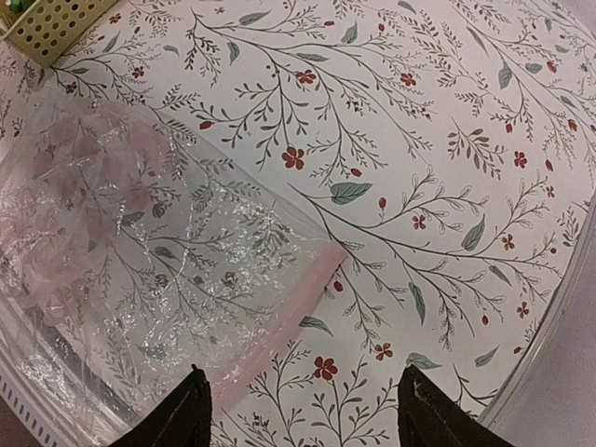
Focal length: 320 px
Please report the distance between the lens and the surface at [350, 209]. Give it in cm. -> 23.7 centimeters.
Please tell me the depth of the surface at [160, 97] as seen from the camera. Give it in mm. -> 253 millimeters.
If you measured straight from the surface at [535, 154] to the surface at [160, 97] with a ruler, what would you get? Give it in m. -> 0.355 meters.
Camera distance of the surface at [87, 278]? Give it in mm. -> 232 millimeters.
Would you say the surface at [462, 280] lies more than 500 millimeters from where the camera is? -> No.
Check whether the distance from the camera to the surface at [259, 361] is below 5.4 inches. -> No.
